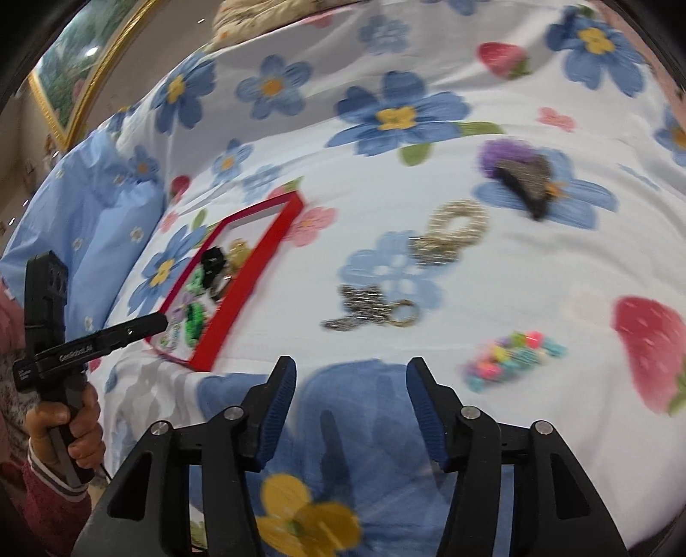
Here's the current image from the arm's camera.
1. What's the z-distance of pixel column 195, row 256 from the camera (centimeters)?
43.6
2. Between pixel column 514, row 247 and pixel column 566, row 277, which is nearer the lens?
pixel column 566, row 277
3. Estimate how far from the lens pixel column 225, row 369 is. Use centimeters.
24.2
4. Work out how much farther pixel column 364, row 76 lies from the camera than pixel column 502, row 230 does. Use centimeters.
20.7
